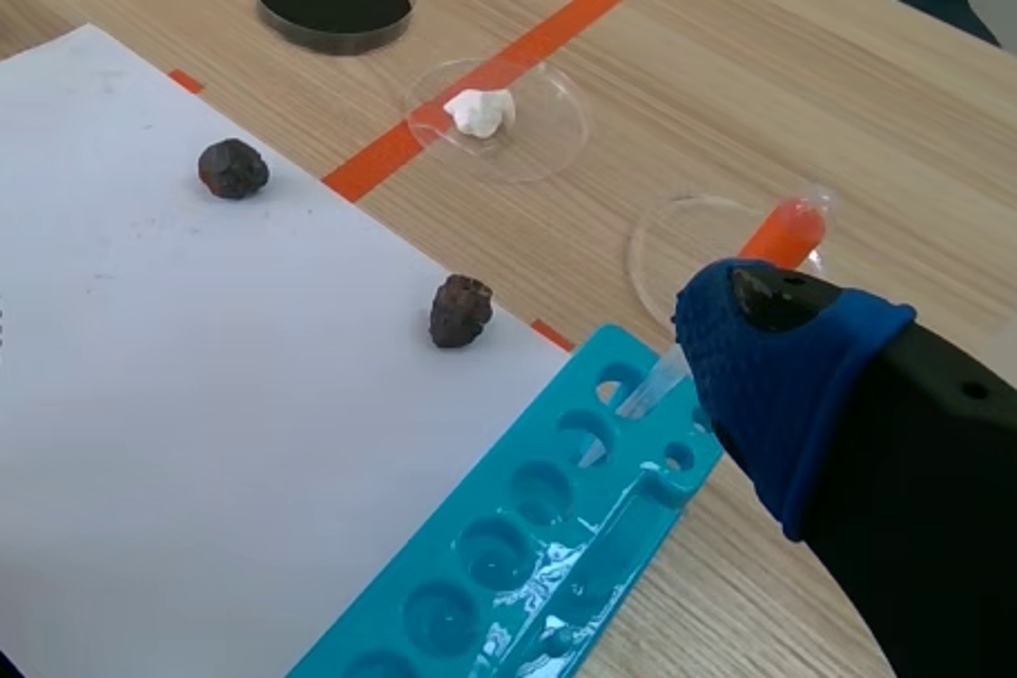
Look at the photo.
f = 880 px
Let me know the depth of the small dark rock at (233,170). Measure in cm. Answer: 37.0
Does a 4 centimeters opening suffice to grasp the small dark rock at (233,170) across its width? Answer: yes
